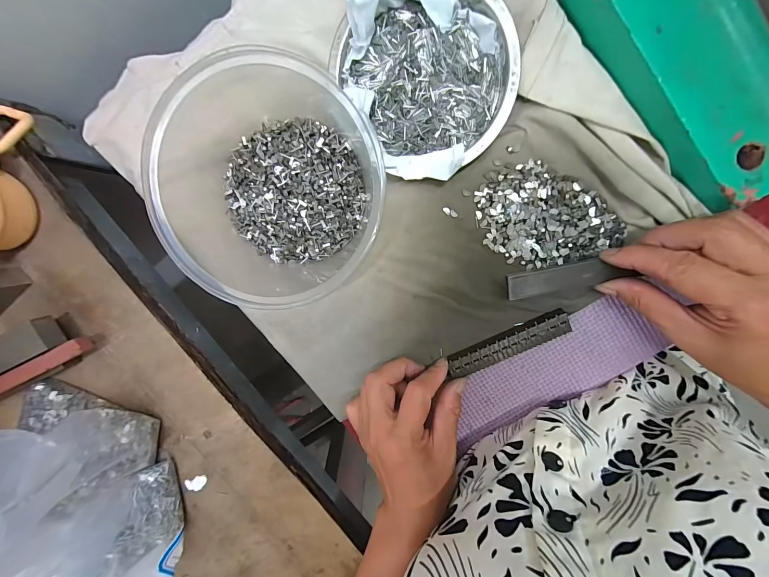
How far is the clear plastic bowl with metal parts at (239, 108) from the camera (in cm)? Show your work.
Opposite edges: (262, 45), (262, 309)
Actual span: about 17.2 cm
Span in the image = 309 - 45 = 264 px
Focal length: about 330 px
Distance = focal length * actual span / span in the image = 330 * 17.2 / 264 = 21.5 cm
